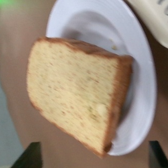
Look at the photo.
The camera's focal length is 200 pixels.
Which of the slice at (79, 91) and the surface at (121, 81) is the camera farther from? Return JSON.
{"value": "slice at (79, 91)"}
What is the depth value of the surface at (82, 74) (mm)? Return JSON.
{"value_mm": 219}
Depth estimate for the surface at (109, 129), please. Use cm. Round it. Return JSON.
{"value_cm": 21}
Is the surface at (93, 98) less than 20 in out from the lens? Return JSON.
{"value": true}
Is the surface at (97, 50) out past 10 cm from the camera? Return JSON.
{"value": true}
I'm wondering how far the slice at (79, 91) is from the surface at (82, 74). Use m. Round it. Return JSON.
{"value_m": 0.02}
